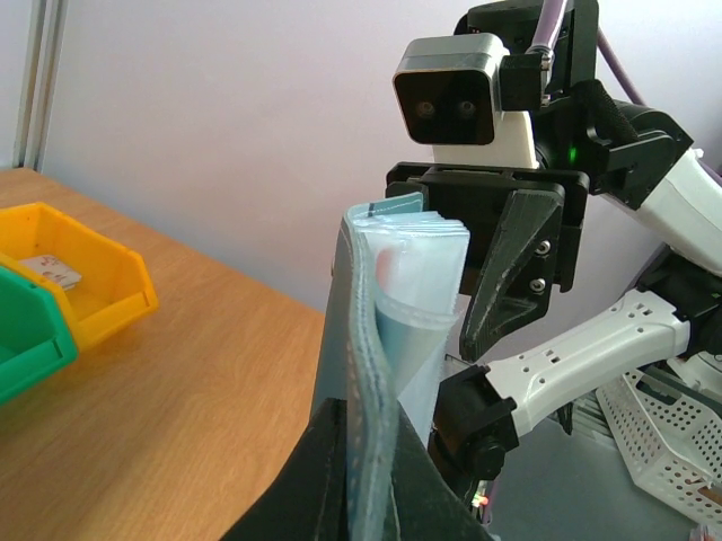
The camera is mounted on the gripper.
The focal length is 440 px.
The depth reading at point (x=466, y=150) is 21.7 cm.
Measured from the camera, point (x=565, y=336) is 44.2 cm away.
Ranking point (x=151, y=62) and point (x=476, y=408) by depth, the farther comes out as point (x=151, y=62).
